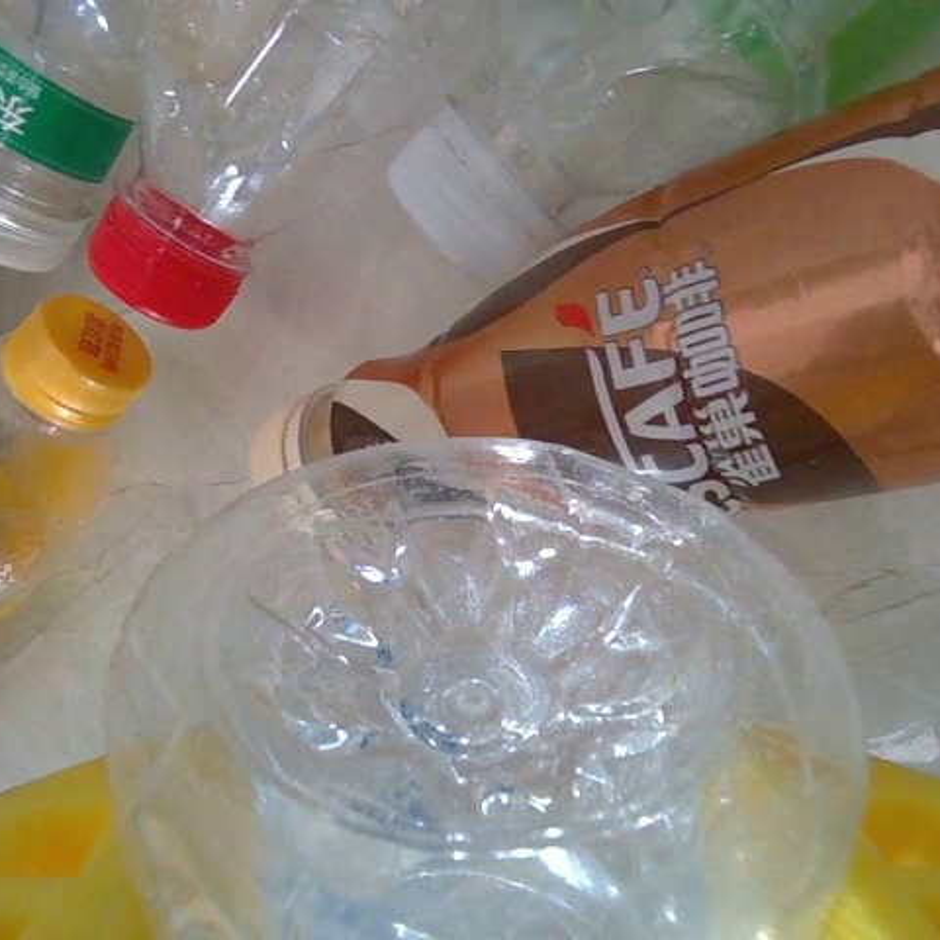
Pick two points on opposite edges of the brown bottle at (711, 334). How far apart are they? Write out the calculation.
Actual span ≈ 5.1 cm
Edge pixels: (654, 191), (778, 502)
Span in pixels = √((778 − 654)² + (502 − 191)²) = 335 px
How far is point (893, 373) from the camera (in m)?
0.093
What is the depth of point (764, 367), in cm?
10.1
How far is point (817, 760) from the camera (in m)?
0.075
